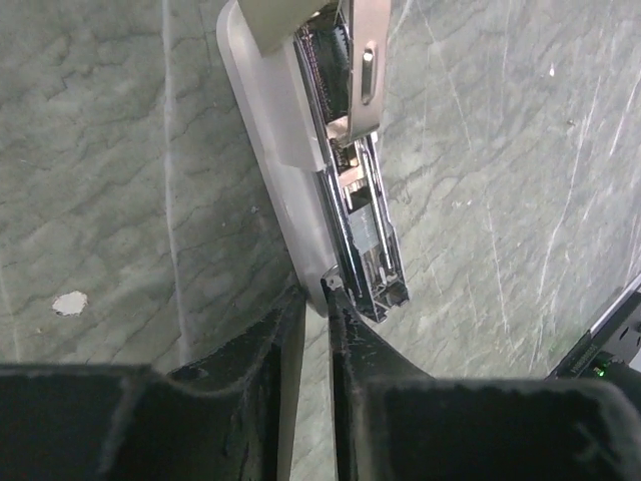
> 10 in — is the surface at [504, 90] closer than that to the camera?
Yes
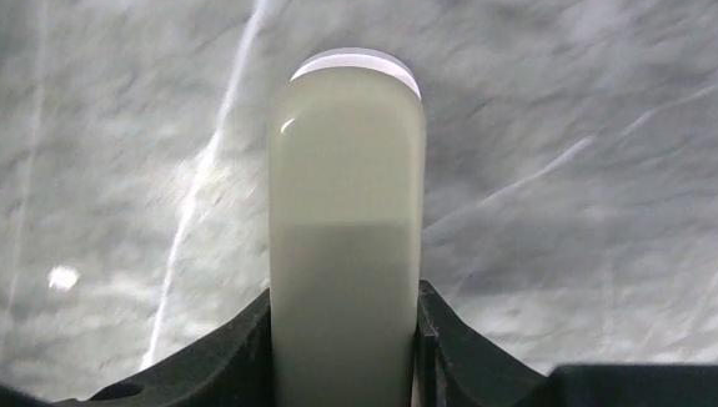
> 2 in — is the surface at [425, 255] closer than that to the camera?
No
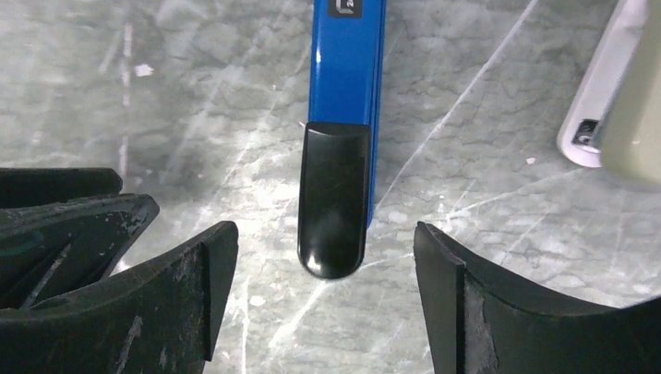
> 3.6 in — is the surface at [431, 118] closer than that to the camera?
No
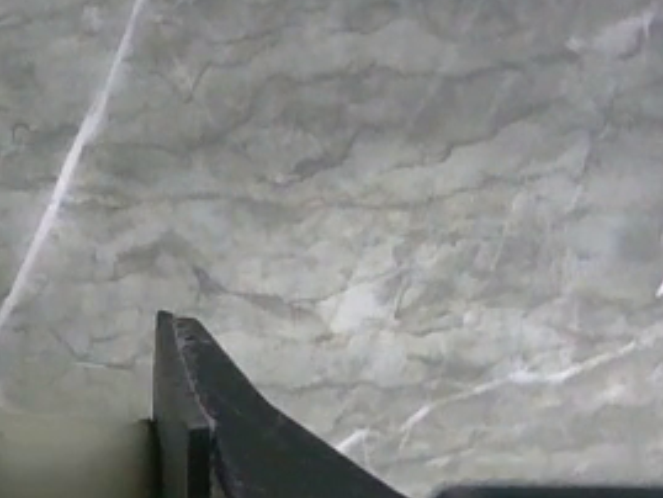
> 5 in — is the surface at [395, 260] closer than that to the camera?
No
